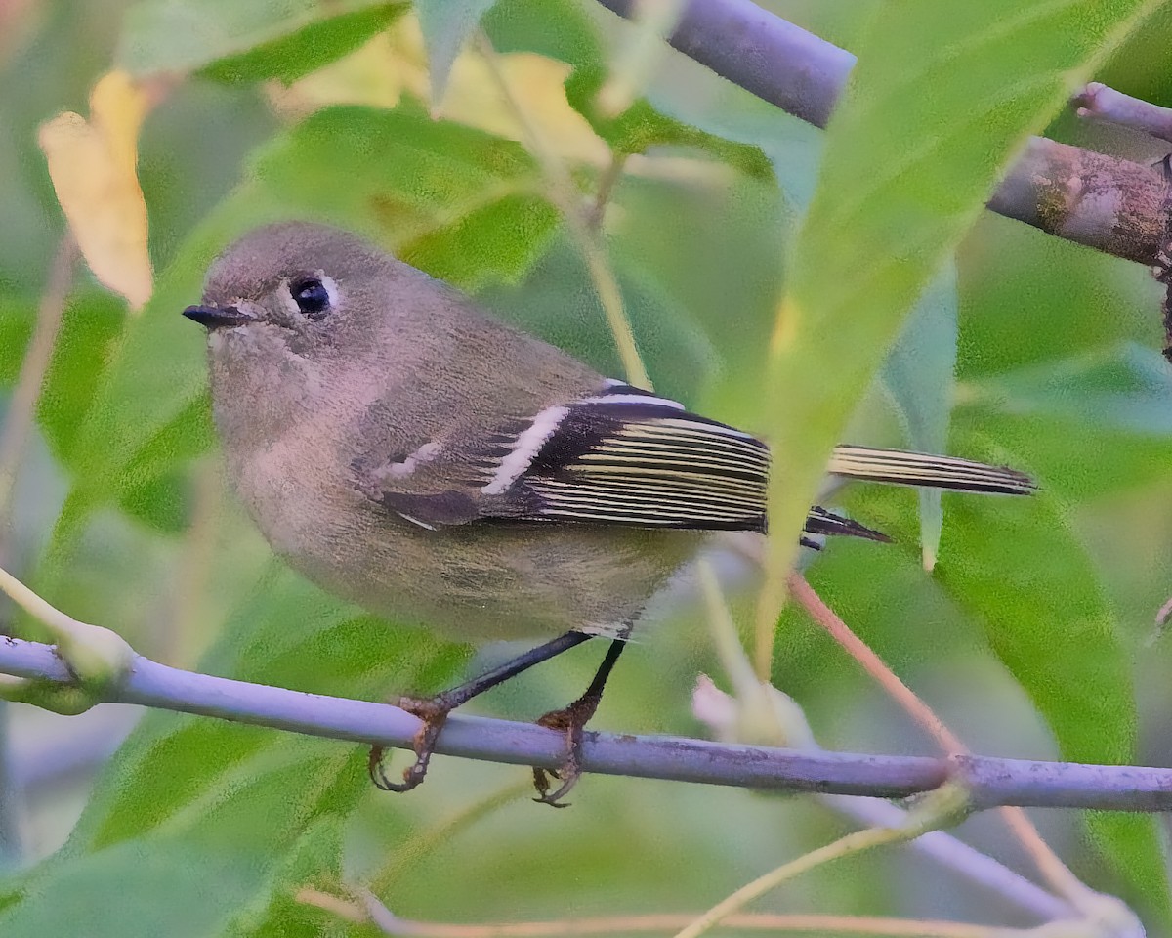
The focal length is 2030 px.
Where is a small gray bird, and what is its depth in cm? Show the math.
Position in the image: (477, 457)
Endpoints: (184, 311), (1022, 492)
Size in the image = √((1022 − 184)² + (492 − 311)²) = 857 px
True size ≈ 9.4 cm
Distance = focal length × true size / size in the image = 2030 × 9.4 / 857 = 22.3 cm
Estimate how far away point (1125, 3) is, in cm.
14.7
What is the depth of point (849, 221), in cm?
14.0
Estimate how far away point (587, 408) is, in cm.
23.3
